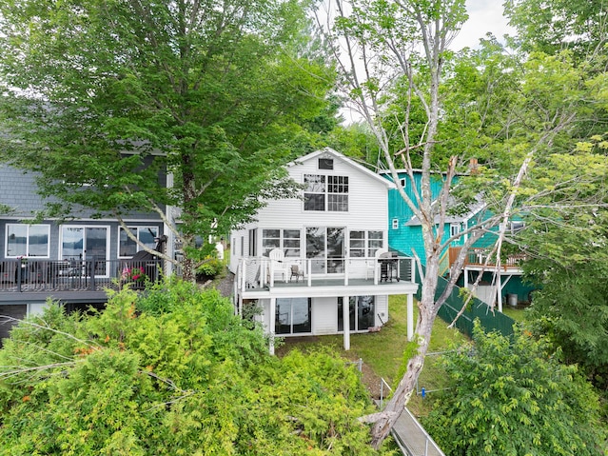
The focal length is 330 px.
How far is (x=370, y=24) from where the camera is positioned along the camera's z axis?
8280mm

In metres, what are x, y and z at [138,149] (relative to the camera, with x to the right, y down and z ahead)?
(-5.24, -2.47, 10.52)

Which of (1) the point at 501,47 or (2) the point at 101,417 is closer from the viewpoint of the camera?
(2) the point at 101,417

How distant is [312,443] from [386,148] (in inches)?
264

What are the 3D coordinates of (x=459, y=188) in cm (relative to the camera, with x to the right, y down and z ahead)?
(509, -128, 1088)

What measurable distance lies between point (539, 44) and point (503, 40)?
4.27 ft

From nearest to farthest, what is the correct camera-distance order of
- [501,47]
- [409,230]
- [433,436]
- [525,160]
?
[525,160] < [433,436] < [501,47] < [409,230]

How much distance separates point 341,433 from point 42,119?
35.2 feet

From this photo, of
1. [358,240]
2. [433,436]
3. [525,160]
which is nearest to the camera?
[525,160]

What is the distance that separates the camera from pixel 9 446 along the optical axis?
5096mm

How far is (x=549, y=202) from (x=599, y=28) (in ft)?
19.7

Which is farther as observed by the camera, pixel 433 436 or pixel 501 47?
pixel 501 47

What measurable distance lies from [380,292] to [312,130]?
17.5 meters

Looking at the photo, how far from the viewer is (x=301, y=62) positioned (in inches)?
382

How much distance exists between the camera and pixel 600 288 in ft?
31.8

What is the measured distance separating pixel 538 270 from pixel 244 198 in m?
9.32

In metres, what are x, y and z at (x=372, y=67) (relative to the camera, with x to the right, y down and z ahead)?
(1.84, -4.31, 8.91)

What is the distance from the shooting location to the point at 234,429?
553cm

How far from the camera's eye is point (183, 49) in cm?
930

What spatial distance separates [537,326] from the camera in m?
11.0

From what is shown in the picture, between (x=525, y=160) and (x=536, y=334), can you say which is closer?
(x=525, y=160)

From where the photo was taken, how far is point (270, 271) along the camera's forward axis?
10.8m

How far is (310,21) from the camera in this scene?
31.0 ft
